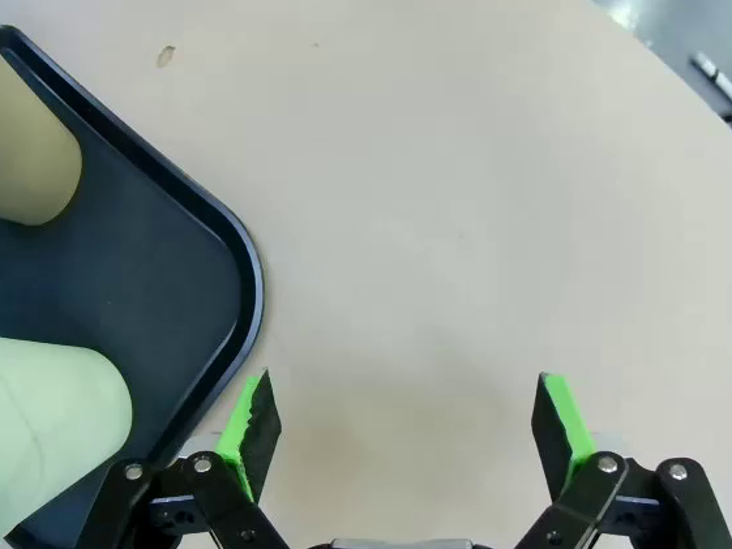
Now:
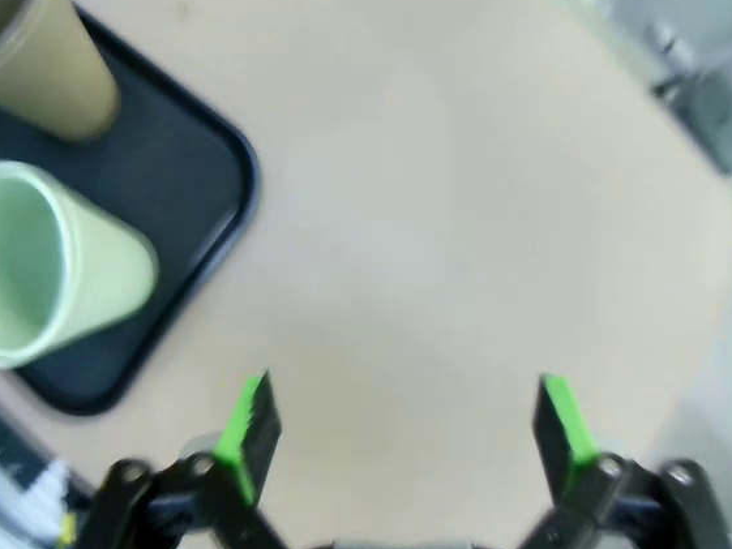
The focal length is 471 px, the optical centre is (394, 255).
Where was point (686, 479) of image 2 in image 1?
on the gripper
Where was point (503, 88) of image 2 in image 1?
[584, 143]
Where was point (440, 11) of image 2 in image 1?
[498, 42]
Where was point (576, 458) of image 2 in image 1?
on the gripper
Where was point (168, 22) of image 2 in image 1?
[145, 66]
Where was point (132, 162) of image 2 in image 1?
[98, 254]
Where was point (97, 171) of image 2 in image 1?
[56, 264]
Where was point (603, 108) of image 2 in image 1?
[699, 164]
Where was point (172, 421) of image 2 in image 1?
out of view
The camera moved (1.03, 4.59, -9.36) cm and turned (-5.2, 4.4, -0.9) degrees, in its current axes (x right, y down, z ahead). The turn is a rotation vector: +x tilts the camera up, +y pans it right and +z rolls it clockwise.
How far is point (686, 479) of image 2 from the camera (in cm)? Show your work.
In image 1: it moves with the camera, so can't triangulate
Estimated depth ≈ 8.7 cm
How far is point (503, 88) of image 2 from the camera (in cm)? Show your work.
In image 1: (584, 143)
Lens distortion: too large to triangulate
Estimated depth ≈ 38.0 cm
